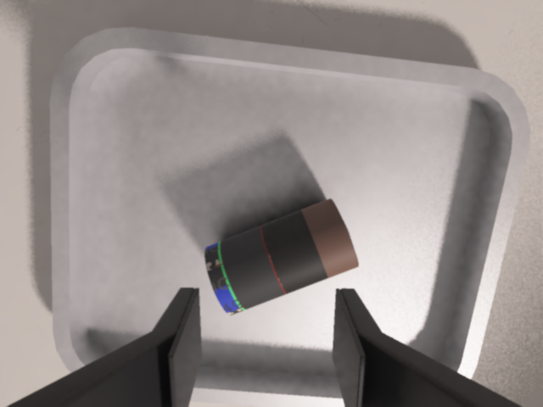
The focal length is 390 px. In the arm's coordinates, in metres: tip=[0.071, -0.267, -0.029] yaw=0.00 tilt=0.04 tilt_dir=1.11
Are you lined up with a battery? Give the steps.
Battery: at (280, 257)
Where the gripper would land: (265, 265)
Gap right in the image ~ 0.006 m
Gap up in the image ~ 0.004 m
Image right, in the arm's axes = (cos(yaw), sin(yaw)) = (cos(0.00), sin(0.00)) = (1.000, 0.000)
Image up, in the arm's axes = (-sin(yaw), cos(yaw)) = (0.000, 1.000)
Move = gap right * image right + gap up * image up = 0.006 * (1.000, 0.000) + 0.004 * (0.000, 1.000) = (0.006, 0.004) m
Target = tip + move = (0.071, -0.267) + (0.006, 0.004) = (0.077, -0.263) m
Length of the move = sqrt(0.006**2 + 0.004**2) = 0.007 m
Lined up (within 0.02 m)? 0.007 < 0.02, so yes
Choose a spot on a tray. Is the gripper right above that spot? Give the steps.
Tray: at (260, 155)
Where the gripper would land: (265, 265)
Gap right in the image ~ -0.003 m
Gap up in the image ~ 0.043 m
Image right, in the arm's axes = (cos(yaw), sin(yaw)) = (cos(0.00), sin(0.00)) = (1.000, 0.000)
Image up, in the arm's axes = (-sin(yaw), cos(yaw)) = (0.000, 1.000)
Move = gap right * image right + gap up * image up = -0.003 * (1.000, 0.000) + 0.043 * (0.000, 1.000) = (-0.003, 0.043) m
Target = tip + move = (0.071, -0.267) + (-0.003, 0.043) = (0.068, -0.224) m
Length of the move = sqrt((-0.003)**2 + 0.043**2) = 0.043 m
Lined up (within 0.02 m)? 0.043 >= 0.02, so no
